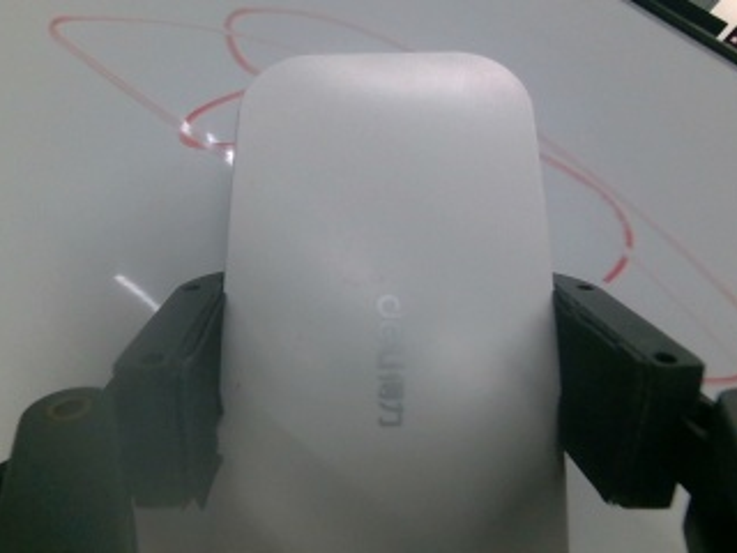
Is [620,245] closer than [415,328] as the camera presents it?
No

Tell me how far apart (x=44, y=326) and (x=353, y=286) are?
0.270ft

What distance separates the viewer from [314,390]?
0.278ft

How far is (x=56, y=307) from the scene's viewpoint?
4.64 inches

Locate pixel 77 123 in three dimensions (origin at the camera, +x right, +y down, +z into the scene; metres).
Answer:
(-0.078, -0.041, 0.128)

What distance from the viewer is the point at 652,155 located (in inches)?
5.22

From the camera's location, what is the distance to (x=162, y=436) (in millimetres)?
69

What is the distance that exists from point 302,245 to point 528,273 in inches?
1.59

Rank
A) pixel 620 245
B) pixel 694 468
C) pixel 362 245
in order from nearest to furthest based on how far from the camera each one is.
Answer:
pixel 694 468, pixel 362 245, pixel 620 245

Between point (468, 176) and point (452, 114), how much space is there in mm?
13

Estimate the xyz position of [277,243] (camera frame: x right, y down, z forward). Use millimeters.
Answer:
(-17, -6, 90)

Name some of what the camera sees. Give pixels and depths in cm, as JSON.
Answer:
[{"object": "eraser", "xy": [390, 312], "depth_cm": 8.7}]

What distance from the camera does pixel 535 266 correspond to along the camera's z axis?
9.1 centimetres

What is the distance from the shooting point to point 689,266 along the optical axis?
0.415 feet

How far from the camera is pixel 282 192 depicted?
0.092 m

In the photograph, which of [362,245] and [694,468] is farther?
[362,245]

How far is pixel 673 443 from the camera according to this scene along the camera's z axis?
7.1 centimetres
